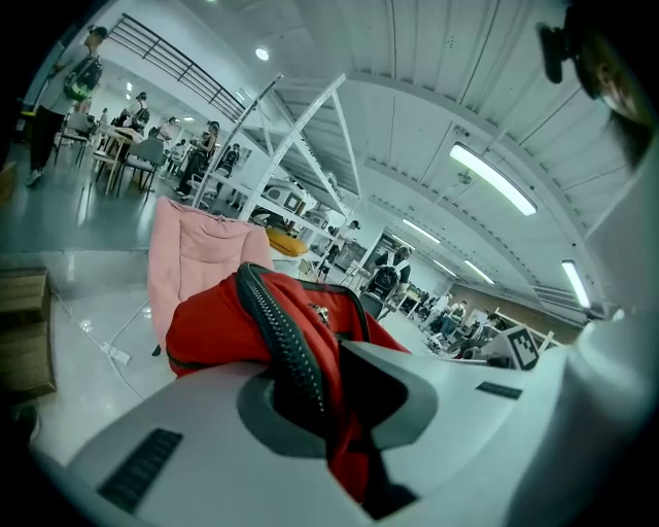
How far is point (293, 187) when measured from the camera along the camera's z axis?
1.26 metres

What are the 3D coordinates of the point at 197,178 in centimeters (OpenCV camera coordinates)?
(-239.5, -154.1, 209.0)

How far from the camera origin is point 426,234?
12.405ft

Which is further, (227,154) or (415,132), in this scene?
(227,154)

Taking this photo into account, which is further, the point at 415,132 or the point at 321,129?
the point at 415,132

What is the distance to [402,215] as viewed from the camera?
4.08 meters

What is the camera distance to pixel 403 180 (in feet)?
8.99

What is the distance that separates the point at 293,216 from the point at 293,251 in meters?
0.33

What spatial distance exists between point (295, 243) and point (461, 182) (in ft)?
6.82

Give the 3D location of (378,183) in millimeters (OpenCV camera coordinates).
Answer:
(1224, -2024, 3581)

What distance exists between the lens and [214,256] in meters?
0.66

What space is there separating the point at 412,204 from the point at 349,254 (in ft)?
6.93

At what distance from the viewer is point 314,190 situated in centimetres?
186.5

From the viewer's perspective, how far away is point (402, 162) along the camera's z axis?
2377 mm

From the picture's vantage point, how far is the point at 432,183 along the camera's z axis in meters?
2.38

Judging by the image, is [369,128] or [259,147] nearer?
[259,147]

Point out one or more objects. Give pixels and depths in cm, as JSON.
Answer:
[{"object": "black zip", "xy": [277, 345], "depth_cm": 7.4}, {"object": "pink seat", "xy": [196, 257], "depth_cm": 58.2}]

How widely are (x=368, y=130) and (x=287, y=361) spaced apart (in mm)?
3052
